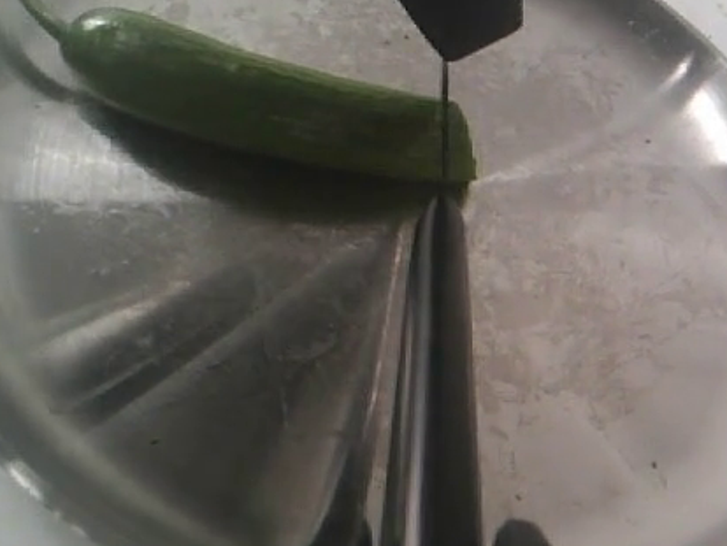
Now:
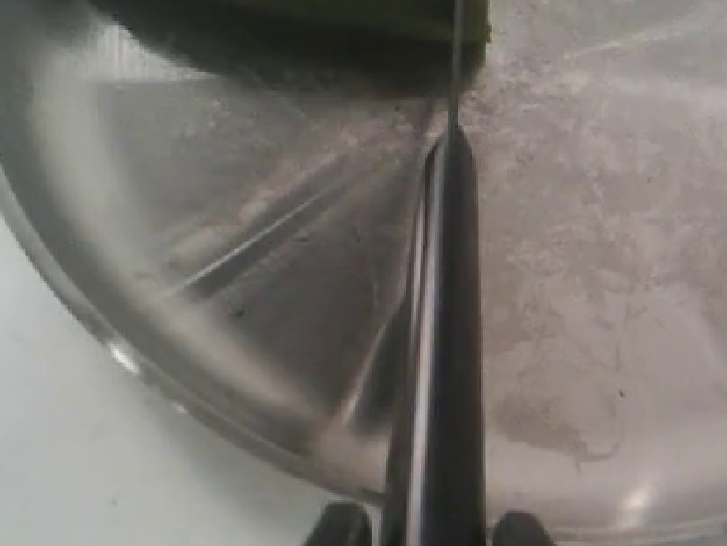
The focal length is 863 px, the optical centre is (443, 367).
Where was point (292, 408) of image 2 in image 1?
[196, 527]
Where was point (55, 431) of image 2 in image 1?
out of view
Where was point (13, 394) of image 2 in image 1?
out of view
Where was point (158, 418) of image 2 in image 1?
[60, 544]
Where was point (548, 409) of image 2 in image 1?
hidden
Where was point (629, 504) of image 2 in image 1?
out of view
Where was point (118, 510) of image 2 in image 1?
out of view
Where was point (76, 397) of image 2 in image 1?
out of view
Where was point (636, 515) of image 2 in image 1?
out of view
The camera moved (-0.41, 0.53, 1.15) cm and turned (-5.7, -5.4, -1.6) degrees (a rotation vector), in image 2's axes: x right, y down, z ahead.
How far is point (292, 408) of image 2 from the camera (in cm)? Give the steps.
In image 1: (196, 527)
Lens distortion: small
With the camera's turn undone = (196, 527) rotated by (5.7, 5.4, 1.6) degrees = (282, 431)
Shift in y = 431 − 408 = 23 px
Pixels from centre = 431 − 367 = 64 px
Depth = (focal length × move down − pixels from centre × move ahead) / shift = (863 × 0.53 − 64 × 1.15) / 23 = (457.39 − 73.6) / 23 = 383.79 / 23 = 16.7 cm
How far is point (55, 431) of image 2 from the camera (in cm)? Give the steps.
In image 1: out of view, so can't triangulate
Estimated depth ≈ 16.8 cm
